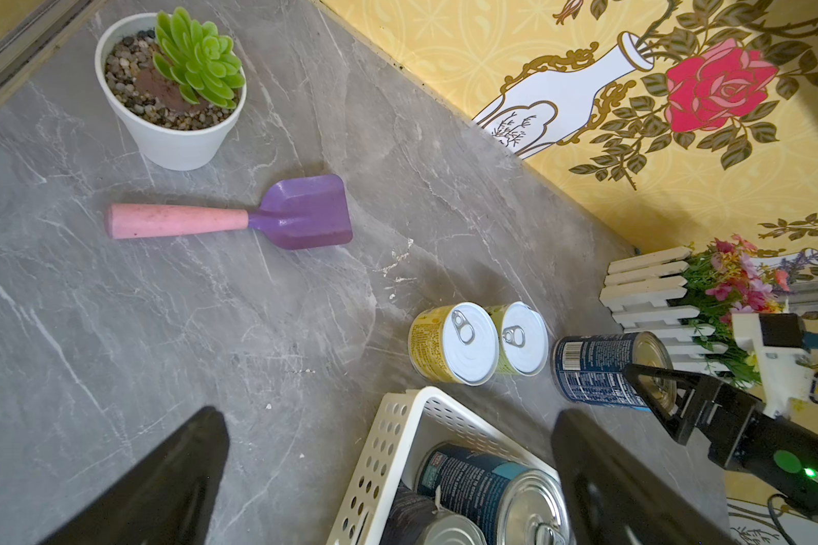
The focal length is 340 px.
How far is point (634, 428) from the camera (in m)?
0.538
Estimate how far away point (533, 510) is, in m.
0.272
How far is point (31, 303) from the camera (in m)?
0.242
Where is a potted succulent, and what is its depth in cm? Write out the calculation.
Pixel: (170, 77)
Opposite edges: (121, 119), (233, 46)
Size in pixels = √((233 − 121)² + (119 − 46)²) = 134 px
True size ≈ 8.8 cm
Depth = focal length × true size / size in pixels = 340 × 8.8 / 134 = 22.3 cm
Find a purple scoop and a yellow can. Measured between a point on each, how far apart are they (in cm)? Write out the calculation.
Purple scoop: at (304, 219), depth ≈ 34.6 cm
Yellow can: at (451, 332), depth ≈ 34.1 cm
Gap across the image ≈ 18.1 cm
Depth gap = 34.6 − 34.1 = 0.5 cm
Distance = √(gap across the image² + depth gap²) = √(18.1² + 0.5²) = 18.1 cm
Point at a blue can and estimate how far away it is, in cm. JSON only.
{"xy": [592, 360], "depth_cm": 45.3}
